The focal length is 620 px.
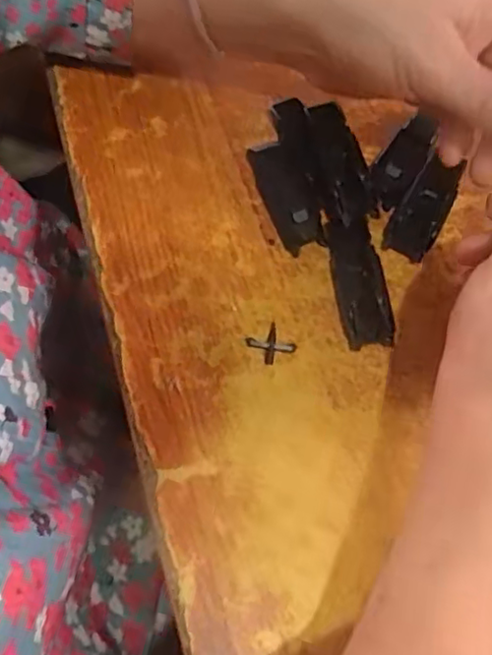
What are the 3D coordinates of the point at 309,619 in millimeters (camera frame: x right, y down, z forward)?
(26, 117, 276)

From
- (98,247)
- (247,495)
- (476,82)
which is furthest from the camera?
(98,247)

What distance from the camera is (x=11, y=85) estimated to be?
1.719 ft

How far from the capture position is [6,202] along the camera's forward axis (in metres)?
0.323

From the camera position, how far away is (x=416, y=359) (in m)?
0.310

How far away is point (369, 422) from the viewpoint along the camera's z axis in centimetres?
30.0

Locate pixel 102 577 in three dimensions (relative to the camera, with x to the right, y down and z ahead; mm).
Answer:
(-71, 121, 329)

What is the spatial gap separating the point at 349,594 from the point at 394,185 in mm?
196

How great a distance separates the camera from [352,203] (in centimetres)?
30.7

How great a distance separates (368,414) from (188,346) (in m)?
0.092

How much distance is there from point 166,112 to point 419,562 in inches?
10.13

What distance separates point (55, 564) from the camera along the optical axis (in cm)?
26.0

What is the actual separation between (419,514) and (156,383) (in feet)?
0.436

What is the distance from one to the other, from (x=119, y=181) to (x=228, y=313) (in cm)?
9.7

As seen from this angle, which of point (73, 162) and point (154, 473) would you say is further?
point (73, 162)

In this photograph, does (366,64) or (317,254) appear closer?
(366,64)

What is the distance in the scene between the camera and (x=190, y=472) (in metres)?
0.291

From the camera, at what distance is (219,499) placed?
0.289m

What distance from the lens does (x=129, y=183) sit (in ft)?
1.085

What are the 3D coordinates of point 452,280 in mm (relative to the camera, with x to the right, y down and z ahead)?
(106, -26, 319)

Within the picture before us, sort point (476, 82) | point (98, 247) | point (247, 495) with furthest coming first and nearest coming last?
point (98, 247), point (247, 495), point (476, 82)

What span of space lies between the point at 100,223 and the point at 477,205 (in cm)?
20.4
